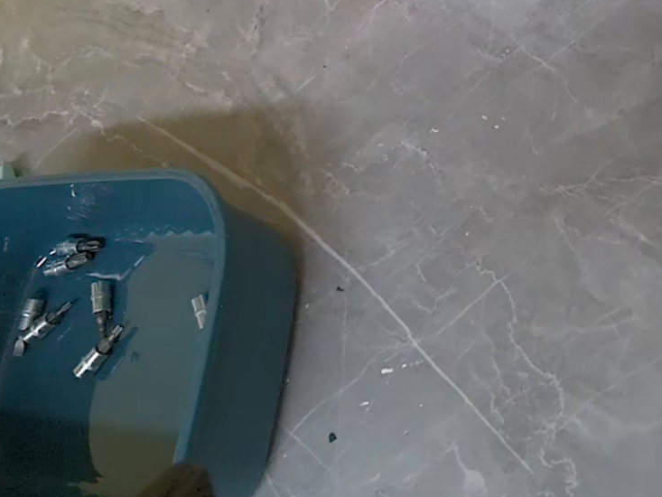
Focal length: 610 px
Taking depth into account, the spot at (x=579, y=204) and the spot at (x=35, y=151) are 43.0 cm apart.
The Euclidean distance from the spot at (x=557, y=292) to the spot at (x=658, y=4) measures 14.0 cm.
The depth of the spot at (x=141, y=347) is 40.6 cm.
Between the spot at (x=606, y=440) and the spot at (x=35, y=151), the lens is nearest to the spot at (x=606, y=440).
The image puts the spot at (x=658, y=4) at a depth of 25.8 cm.
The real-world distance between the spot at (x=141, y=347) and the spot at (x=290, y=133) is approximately 14.3 cm.
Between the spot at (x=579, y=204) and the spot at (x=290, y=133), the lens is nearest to the spot at (x=579, y=204).
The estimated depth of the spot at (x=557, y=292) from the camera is 26.3 cm.
